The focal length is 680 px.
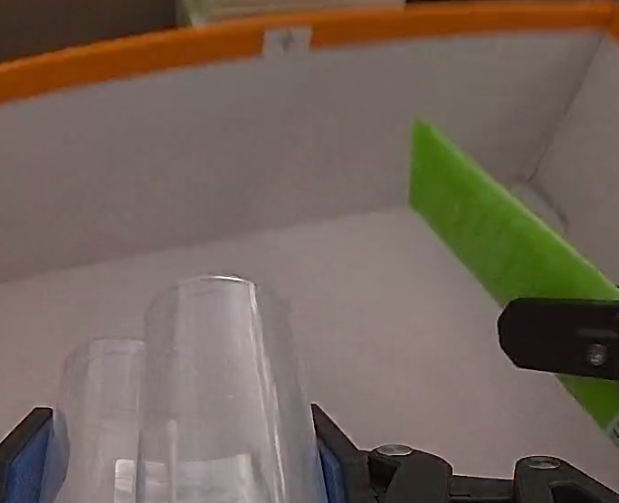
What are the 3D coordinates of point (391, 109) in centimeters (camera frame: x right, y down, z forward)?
(3.0, -5.0, 23.7)

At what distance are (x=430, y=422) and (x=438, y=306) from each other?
1.96 inches

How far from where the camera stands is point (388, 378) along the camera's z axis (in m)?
0.243

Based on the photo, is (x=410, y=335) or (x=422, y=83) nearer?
(x=422, y=83)

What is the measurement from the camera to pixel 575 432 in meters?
0.230

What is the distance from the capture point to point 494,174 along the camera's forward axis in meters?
0.301

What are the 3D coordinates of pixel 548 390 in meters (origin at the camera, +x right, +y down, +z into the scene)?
(0.093, 0.052, 0.243)

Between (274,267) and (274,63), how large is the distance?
9.1 centimetres

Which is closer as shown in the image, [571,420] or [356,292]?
[571,420]

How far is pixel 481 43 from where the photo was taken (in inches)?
8.93

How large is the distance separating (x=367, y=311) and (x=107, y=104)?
12.7 centimetres

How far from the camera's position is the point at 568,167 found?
0.293 meters

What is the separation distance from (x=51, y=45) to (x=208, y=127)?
15.6cm

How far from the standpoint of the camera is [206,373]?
5.08 inches

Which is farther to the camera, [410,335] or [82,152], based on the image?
[410,335]

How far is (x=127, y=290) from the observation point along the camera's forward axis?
0.247 metres

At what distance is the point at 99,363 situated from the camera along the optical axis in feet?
0.436
